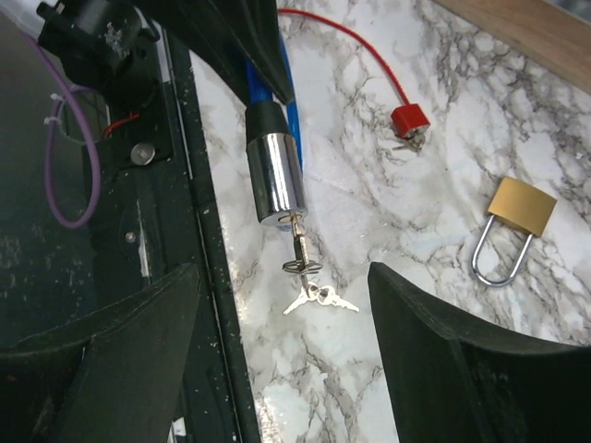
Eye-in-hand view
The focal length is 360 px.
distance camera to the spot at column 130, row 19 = 35.9 centimetres.
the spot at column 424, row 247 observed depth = 37.8 centimetres.
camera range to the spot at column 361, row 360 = 35.3 centimetres.
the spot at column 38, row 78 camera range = 48.1 centimetres.
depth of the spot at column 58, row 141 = 45.2 centimetres.
